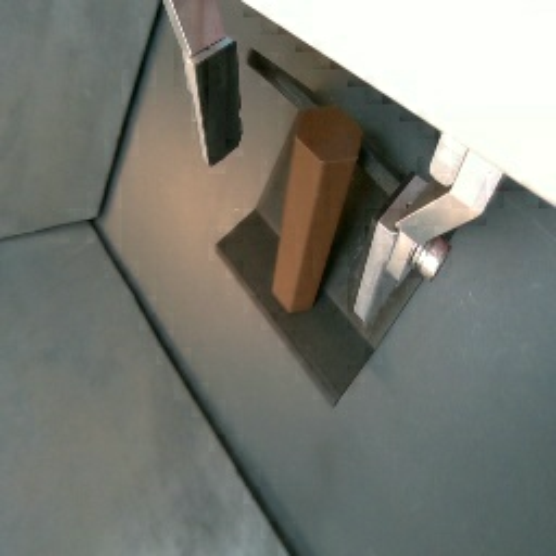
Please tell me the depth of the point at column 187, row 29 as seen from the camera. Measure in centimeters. 13.4 centimeters
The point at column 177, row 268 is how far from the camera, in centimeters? 32.7 centimeters
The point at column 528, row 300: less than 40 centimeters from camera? Yes
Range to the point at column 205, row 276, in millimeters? 309 millimeters
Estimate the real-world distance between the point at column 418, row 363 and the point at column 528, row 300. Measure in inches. 2.6 inches
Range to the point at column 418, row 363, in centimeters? 21.7 centimeters
